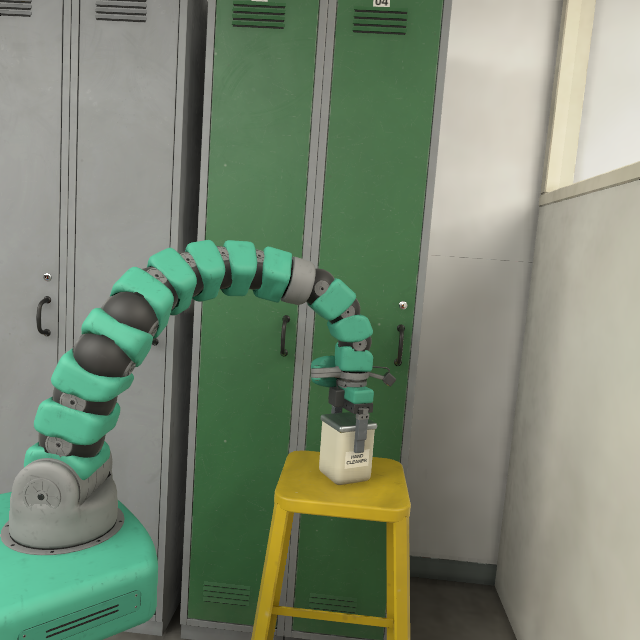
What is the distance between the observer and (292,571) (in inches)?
59.47

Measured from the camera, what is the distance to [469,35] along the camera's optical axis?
5.709 ft

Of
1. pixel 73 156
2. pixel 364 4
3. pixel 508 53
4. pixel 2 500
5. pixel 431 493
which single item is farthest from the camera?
pixel 431 493

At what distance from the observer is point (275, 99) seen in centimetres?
136.9

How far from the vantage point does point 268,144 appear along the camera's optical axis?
1.383 meters

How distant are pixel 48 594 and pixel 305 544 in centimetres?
86.9

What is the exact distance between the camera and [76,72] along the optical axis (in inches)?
54.95

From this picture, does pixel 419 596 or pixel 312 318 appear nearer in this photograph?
pixel 312 318

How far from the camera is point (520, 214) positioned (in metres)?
1.792

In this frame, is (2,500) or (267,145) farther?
(267,145)

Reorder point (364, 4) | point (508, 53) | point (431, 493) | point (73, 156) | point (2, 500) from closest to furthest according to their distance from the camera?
point (2, 500), point (364, 4), point (73, 156), point (508, 53), point (431, 493)

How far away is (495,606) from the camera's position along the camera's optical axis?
5.982 feet

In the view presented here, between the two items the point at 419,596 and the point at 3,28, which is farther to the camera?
the point at 419,596

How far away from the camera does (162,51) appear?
1.375 m

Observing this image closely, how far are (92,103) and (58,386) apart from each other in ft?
2.923

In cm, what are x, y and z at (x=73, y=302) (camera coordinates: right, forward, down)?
(-66.4, 146.7, -4.7)

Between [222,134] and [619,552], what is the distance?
4.287 feet

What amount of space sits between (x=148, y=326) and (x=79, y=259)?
2.303ft

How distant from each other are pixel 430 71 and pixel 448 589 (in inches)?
65.27

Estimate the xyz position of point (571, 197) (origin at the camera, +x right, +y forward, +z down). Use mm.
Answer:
(698, 1512, -340)

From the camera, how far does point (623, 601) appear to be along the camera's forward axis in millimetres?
1078

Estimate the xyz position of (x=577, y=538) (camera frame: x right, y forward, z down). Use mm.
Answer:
(617, 1306, 524)

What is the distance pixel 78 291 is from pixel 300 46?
2.810 feet
